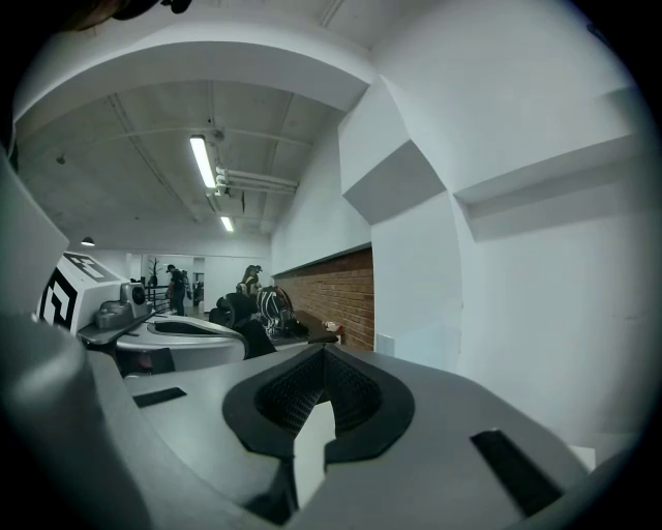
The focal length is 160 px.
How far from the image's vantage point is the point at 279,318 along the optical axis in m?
1.321

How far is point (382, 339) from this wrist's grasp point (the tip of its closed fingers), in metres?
0.276

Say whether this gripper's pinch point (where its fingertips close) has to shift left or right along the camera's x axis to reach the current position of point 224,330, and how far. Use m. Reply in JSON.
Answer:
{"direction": "left", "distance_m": 0.090}

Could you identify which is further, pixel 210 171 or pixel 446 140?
pixel 210 171

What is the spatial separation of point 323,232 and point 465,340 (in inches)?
51.63

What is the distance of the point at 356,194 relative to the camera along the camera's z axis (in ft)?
2.226

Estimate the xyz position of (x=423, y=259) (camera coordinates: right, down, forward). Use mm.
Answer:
(343, -25, 515)

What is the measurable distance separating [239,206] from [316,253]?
2660 millimetres

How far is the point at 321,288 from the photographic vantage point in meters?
1.819

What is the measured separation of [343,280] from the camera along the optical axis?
1381 mm

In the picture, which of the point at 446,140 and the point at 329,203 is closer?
the point at 446,140

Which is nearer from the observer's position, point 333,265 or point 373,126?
point 373,126

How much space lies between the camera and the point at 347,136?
27.72 inches

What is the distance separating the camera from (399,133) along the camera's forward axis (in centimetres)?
40.0

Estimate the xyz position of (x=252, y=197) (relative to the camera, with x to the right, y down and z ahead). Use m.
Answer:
(-1.795, -1.630, 3.309)

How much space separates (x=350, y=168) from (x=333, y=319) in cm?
131.5

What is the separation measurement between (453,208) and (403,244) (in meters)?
0.233

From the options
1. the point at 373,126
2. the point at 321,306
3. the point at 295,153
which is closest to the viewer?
the point at 373,126

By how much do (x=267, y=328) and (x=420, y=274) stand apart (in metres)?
1.227

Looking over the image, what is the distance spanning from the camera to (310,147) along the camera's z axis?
6.384 feet

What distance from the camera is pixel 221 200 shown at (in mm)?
2714

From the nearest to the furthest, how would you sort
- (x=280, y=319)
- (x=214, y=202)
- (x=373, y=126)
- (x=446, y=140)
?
1. (x=446, y=140)
2. (x=373, y=126)
3. (x=280, y=319)
4. (x=214, y=202)

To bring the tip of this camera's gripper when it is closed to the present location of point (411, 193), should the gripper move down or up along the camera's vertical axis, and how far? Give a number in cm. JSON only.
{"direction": "up", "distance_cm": 32.7}

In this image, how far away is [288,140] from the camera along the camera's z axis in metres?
1.775

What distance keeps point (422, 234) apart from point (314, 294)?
1.643m

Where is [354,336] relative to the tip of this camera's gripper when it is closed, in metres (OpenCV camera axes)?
(0.213, 0.523, 1.092)

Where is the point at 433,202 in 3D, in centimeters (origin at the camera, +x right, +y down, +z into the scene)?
(37.2, -22.6, 47.1)
